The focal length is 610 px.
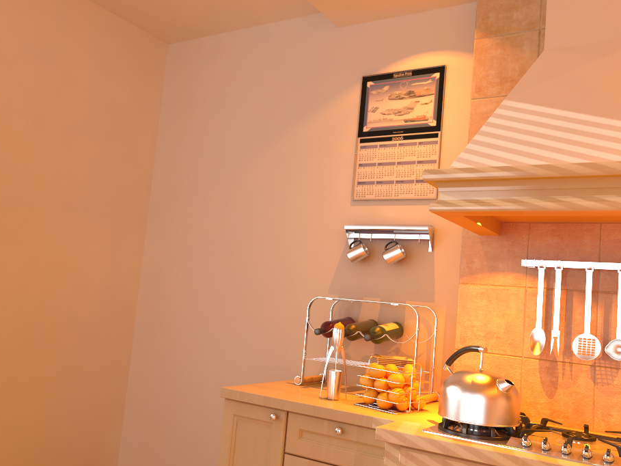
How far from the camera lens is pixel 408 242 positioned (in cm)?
266

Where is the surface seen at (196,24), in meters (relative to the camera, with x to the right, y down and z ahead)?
(-0.63, -1.15, 3.38)

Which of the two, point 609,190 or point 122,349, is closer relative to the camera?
point 609,190

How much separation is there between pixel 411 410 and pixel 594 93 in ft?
3.98

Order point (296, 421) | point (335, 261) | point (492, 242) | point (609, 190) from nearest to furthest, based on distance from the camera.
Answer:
point (609, 190), point (296, 421), point (492, 242), point (335, 261)

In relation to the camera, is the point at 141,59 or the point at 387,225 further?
the point at 141,59

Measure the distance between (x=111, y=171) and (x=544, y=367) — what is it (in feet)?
7.91

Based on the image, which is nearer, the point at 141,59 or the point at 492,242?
the point at 492,242

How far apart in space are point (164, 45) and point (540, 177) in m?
2.65

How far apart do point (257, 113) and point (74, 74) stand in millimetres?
955

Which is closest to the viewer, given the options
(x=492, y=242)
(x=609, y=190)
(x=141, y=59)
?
(x=609, y=190)

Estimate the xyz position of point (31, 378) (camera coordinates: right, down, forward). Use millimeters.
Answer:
(-1356, 707, 2958)

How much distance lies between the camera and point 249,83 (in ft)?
10.8

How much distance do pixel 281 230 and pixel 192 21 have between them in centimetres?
129

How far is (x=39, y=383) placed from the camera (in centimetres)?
299

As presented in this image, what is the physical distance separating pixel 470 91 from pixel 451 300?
0.90 m

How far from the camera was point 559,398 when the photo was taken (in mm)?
2110

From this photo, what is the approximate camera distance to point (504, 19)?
7.94 ft

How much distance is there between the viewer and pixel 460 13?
269 cm

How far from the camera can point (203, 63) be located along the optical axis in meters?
3.50

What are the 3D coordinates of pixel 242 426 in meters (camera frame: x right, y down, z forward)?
(-0.25, 0.73, 2.27)

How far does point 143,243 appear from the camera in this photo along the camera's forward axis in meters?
3.54

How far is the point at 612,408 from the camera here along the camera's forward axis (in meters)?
2.02
